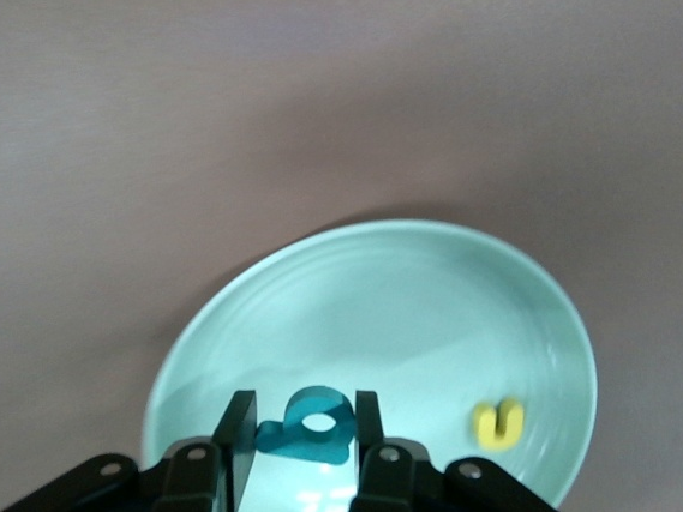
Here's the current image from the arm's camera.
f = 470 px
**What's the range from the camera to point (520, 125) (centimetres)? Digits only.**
19.6

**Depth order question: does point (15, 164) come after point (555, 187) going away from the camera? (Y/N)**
N

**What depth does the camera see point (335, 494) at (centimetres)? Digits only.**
23.4

